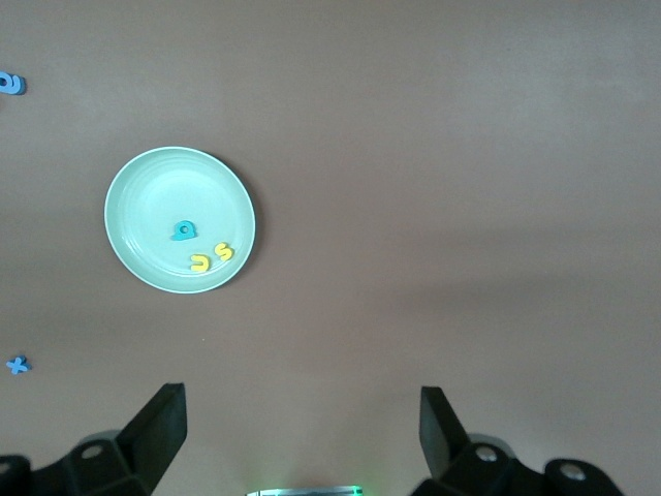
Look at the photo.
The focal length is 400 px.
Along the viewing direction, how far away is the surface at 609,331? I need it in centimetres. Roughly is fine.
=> 62
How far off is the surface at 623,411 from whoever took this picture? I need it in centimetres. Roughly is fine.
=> 66
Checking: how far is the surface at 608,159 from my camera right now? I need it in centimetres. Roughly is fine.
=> 55
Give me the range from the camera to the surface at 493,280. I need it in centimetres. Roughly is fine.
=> 59
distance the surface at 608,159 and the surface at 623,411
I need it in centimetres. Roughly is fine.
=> 42
